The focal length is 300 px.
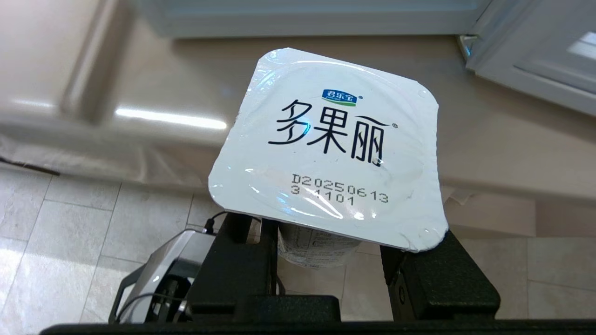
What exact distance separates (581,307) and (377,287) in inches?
26.35

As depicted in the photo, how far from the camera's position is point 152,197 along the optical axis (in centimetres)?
118.5

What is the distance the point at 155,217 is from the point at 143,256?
147mm

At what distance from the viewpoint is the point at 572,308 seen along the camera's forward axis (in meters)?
1.020

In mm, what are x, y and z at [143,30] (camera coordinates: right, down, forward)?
(-199, -178, 385)

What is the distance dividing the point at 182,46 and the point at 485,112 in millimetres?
356

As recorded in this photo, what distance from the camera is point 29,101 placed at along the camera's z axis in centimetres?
37.0

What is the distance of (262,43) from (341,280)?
3.050 feet

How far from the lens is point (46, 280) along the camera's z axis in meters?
1.152

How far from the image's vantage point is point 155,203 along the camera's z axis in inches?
46.36

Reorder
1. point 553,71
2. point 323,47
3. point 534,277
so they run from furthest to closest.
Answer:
point 534,277 > point 323,47 > point 553,71

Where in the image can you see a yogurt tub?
(326, 144)

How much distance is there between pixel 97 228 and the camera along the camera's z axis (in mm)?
1174

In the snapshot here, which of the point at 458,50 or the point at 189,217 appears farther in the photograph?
the point at 189,217

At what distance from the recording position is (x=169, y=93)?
0.359 meters

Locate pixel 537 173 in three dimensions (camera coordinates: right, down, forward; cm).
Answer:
(23.6, 0.4, 30.1)

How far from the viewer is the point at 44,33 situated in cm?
39.4
